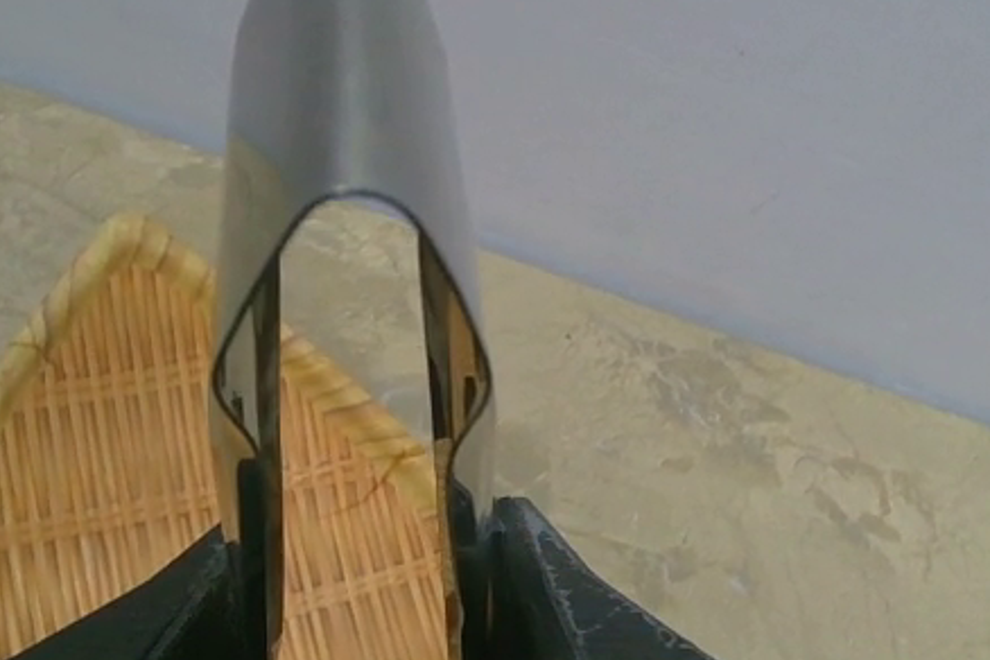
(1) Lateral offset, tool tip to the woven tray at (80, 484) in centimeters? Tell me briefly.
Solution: Should be 10.2 cm to the left.
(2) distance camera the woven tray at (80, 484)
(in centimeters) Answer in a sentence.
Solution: That's 29.8 cm.
